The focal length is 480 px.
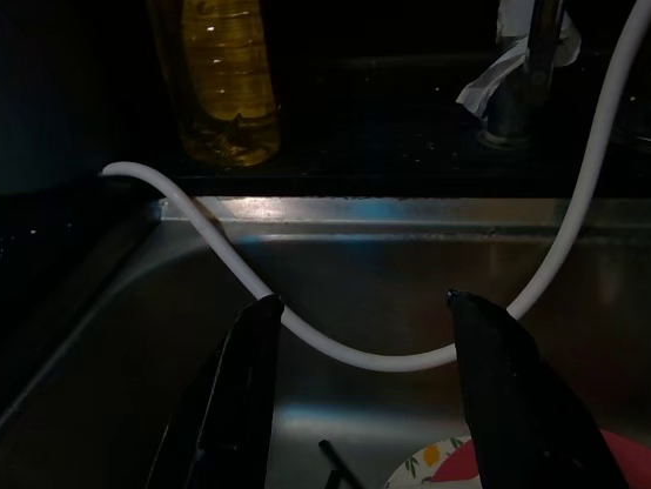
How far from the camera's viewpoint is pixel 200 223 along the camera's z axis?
1.026 ft

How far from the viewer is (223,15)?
30.0 cm

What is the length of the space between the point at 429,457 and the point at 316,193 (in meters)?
0.22

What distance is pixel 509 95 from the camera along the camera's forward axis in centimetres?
27.8

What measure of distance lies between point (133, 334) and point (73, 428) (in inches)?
2.40

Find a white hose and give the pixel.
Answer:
[351,356]

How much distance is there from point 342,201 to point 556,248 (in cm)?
13.3

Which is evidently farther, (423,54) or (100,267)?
(423,54)

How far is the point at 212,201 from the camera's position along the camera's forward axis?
1.077ft

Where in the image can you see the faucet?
[534,58]

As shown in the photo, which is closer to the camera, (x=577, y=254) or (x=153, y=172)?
(x=577, y=254)

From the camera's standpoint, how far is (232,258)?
306 millimetres

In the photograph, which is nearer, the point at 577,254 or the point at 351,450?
the point at 577,254

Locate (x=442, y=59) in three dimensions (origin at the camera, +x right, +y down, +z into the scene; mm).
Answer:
(84, -133, 336)

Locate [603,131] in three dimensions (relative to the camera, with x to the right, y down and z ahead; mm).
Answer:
(150, -61, 251)

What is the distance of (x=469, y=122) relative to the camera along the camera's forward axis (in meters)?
0.34

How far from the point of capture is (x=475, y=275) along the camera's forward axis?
0.30 metres

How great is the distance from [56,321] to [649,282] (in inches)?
13.43

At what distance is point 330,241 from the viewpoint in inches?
12.09
